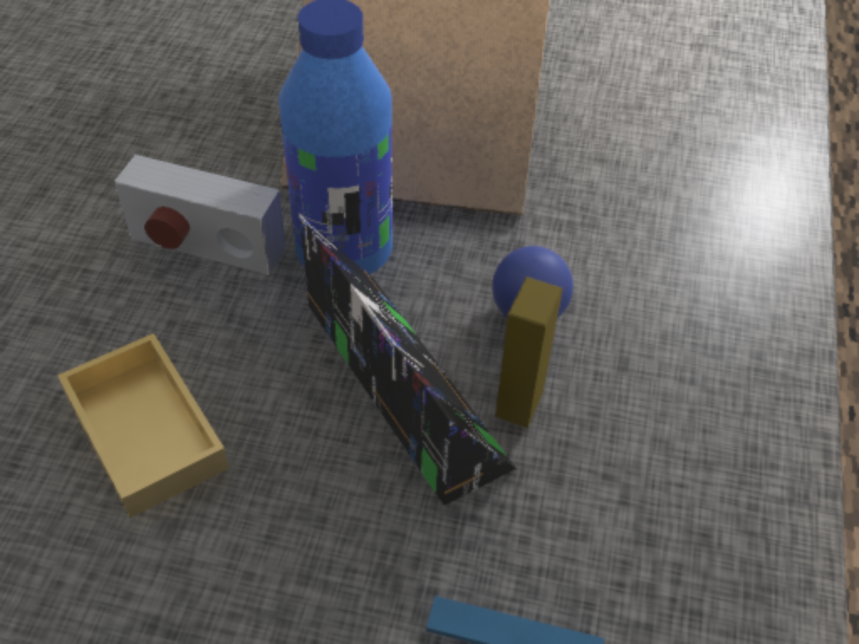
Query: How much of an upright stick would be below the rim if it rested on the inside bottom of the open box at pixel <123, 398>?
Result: 1.5 centimetres
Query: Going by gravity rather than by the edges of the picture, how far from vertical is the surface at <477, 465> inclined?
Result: 0 degrees
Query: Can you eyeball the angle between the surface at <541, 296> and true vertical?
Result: 90 degrees
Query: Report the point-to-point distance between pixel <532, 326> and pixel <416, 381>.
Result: 5.7 centimetres
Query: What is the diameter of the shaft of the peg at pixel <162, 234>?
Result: 2.2 centimetres
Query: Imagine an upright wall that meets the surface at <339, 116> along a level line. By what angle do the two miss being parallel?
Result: 27 degrees
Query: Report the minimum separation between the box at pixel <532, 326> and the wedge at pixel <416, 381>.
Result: 0.7 centimetres
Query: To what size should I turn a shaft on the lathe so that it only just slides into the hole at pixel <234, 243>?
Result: 2.2 centimetres
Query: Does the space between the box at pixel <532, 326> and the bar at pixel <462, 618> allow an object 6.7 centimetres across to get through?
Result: yes
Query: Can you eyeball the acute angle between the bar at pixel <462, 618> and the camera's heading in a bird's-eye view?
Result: 77 degrees
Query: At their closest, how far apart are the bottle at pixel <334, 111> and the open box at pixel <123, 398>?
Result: 9.5 centimetres
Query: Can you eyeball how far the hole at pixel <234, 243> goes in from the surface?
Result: 0.6 centimetres
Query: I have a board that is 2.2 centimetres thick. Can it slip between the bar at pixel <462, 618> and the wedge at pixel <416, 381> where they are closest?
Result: yes
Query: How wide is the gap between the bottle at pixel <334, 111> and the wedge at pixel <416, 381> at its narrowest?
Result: 0.5 centimetres
